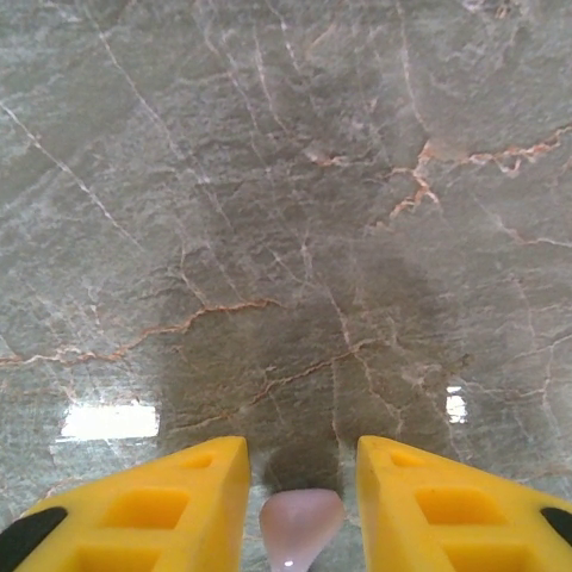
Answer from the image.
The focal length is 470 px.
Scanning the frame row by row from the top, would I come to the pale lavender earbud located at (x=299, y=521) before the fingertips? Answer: no
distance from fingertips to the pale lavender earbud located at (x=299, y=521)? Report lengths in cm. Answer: 1.2 cm
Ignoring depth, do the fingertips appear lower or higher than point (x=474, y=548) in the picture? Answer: higher
